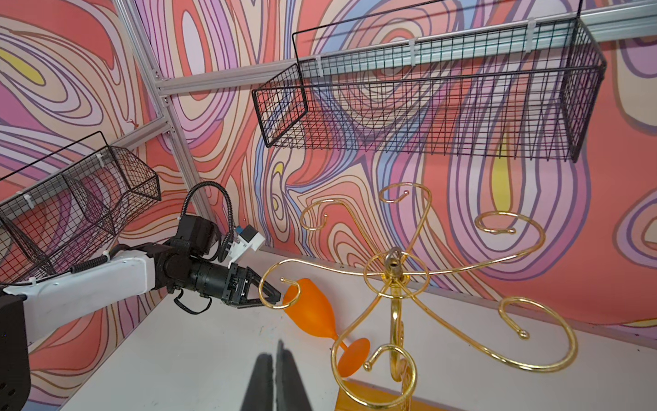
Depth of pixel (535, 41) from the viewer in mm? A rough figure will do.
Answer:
425 mm.
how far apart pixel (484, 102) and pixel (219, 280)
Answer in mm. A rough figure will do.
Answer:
522 mm.
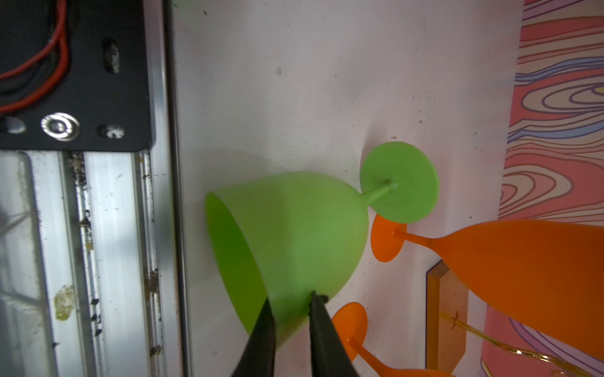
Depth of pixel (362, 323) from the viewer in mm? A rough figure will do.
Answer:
260 mm.
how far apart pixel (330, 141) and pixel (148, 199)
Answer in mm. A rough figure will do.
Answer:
154 mm.
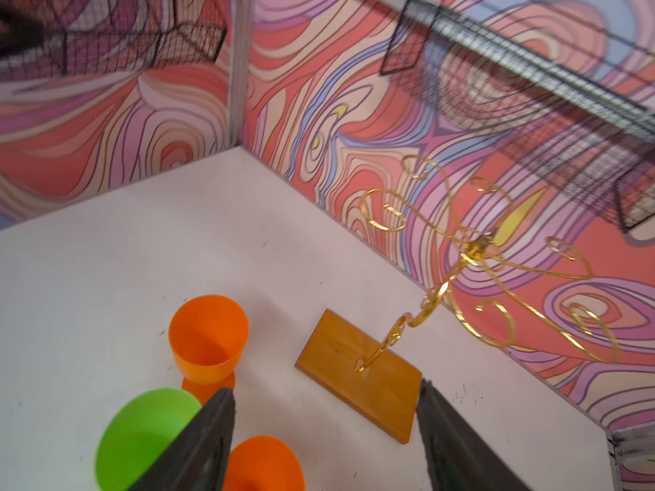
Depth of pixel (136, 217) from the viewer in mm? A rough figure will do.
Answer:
574 mm.
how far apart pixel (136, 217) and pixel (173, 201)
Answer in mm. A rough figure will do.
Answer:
83 mm.
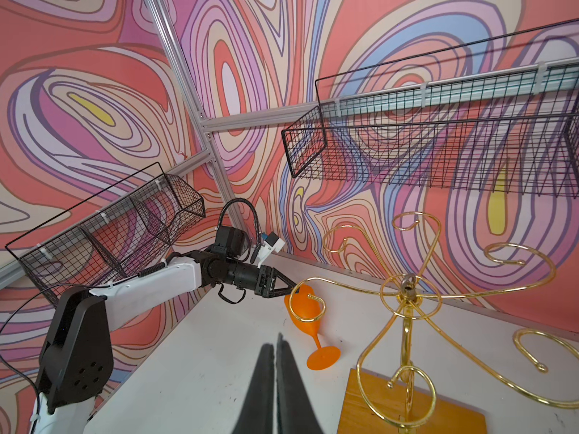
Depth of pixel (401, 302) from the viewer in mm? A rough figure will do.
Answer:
271 mm.
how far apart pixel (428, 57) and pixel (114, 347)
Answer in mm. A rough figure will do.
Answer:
973 mm.
